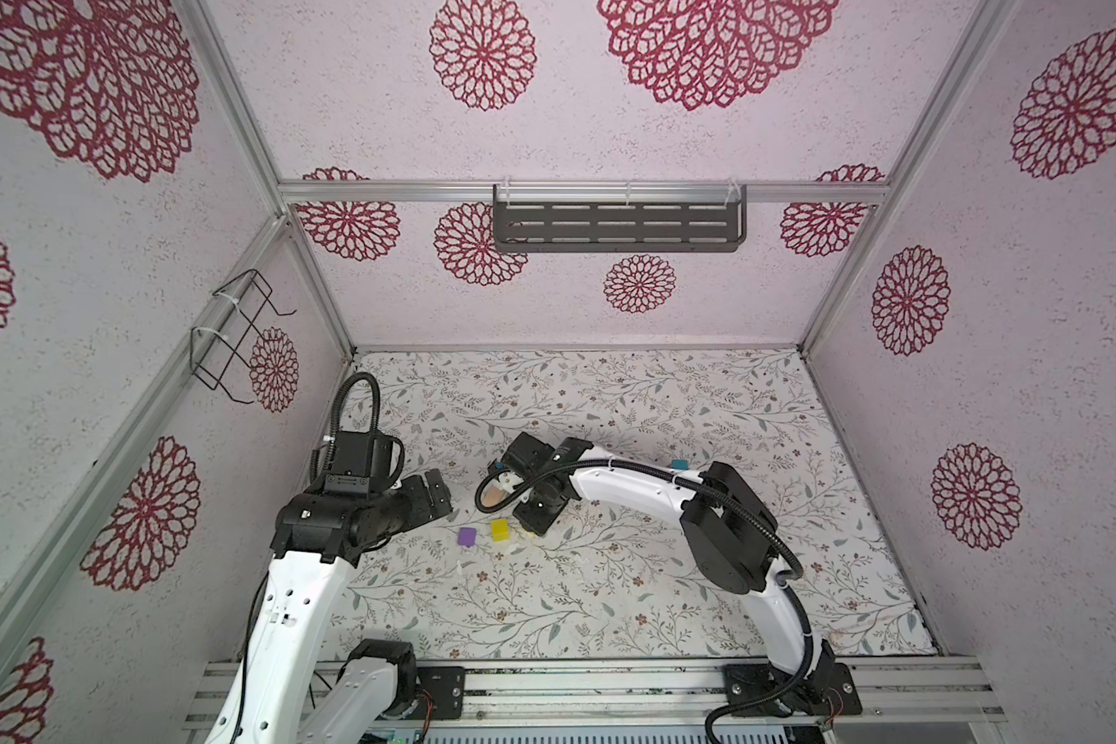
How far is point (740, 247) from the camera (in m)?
0.943
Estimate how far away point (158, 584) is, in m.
0.687
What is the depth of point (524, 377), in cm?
118.0
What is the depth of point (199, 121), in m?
0.767
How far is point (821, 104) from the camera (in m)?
0.847
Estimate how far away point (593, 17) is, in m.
0.749
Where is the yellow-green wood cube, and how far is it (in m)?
(501, 531), 0.919 m
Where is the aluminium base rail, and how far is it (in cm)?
(459, 694), 74.7 cm
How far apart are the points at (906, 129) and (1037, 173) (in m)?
0.254
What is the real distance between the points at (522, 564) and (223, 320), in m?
0.645
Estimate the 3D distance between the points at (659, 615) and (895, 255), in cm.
84.2
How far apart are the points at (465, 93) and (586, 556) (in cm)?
84.4
